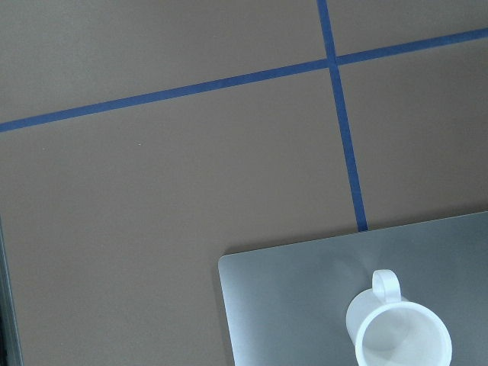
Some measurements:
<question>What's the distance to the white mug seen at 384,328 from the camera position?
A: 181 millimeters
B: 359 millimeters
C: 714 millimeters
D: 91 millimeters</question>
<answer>B</answer>
